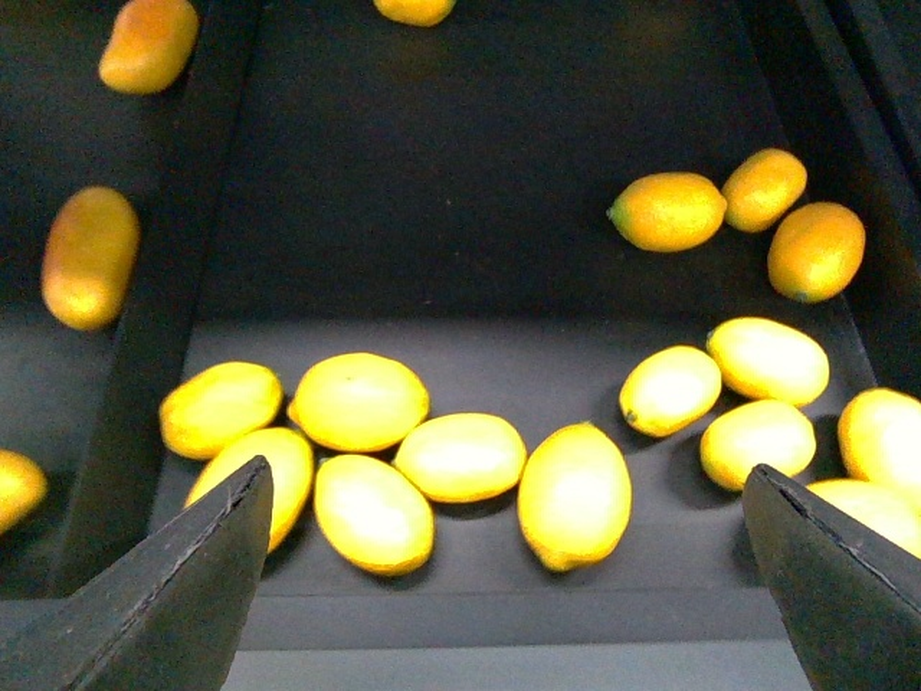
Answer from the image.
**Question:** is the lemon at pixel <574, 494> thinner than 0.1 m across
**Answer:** Yes.

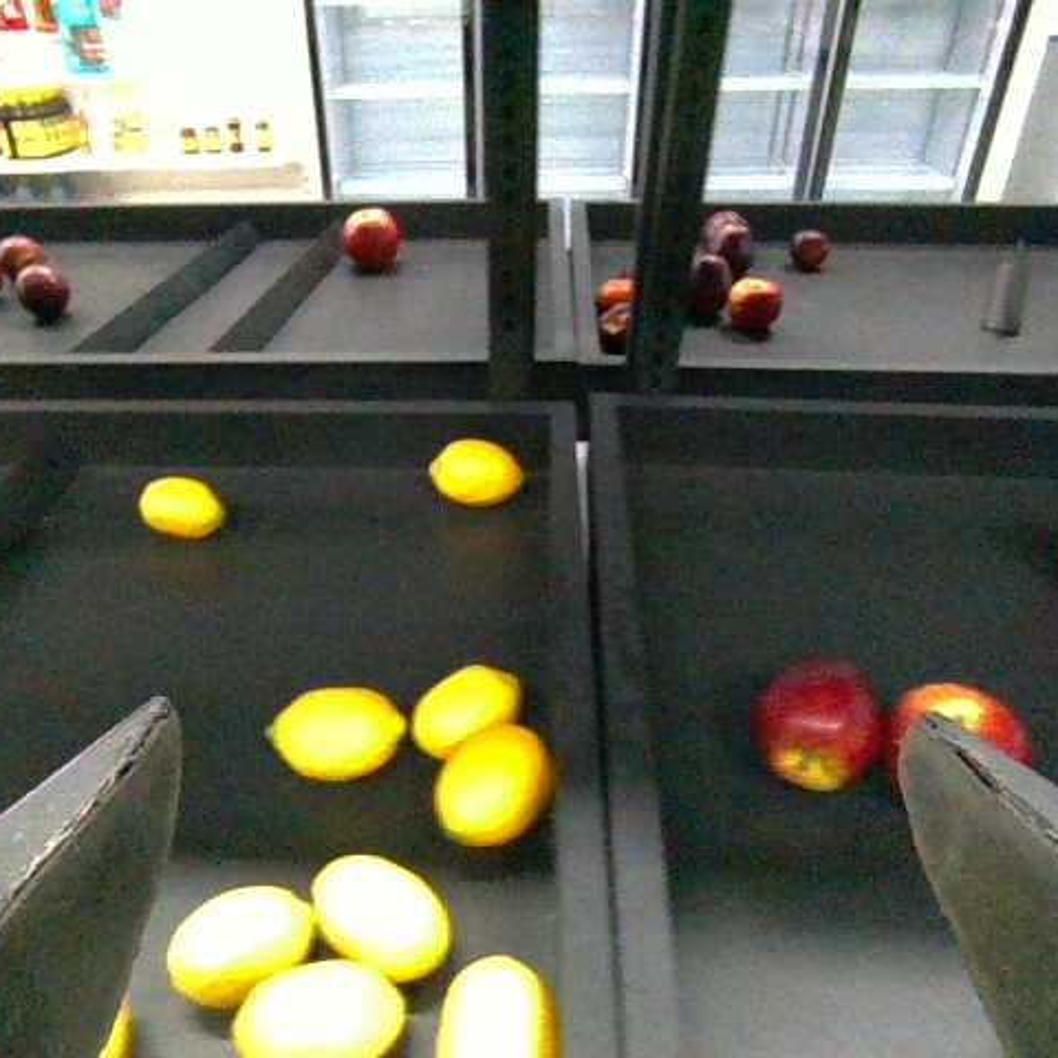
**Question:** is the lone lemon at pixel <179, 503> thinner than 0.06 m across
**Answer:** No.

